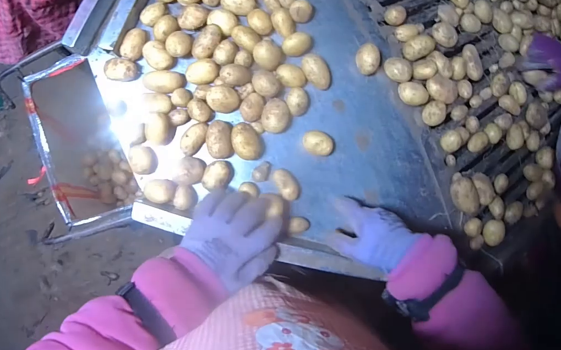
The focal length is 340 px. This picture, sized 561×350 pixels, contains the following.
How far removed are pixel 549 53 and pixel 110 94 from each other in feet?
2.52

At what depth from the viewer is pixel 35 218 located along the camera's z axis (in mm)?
1108

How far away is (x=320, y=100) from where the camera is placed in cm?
48.7

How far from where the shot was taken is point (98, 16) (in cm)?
41.6

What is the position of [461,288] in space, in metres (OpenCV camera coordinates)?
(0.203, 0.127, 0.321)

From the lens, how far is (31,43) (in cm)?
47.6

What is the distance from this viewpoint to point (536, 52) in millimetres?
479

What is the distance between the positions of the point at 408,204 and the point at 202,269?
12.95 inches

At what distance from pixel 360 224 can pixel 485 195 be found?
0.864 ft

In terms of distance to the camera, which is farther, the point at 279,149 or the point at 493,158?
the point at 493,158

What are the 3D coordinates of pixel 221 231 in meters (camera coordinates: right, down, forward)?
(-0.066, 0.065, 0.379)

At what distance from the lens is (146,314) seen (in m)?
0.31

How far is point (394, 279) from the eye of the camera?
36.2cm

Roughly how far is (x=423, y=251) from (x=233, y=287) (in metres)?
0.22

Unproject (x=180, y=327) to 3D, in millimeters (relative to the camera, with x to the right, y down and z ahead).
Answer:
(-99, 162, 318)

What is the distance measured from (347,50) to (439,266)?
33.2cm

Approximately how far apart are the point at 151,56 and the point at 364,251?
1.248 feet

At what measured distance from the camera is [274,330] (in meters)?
0.26

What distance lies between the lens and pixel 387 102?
1.640 feet
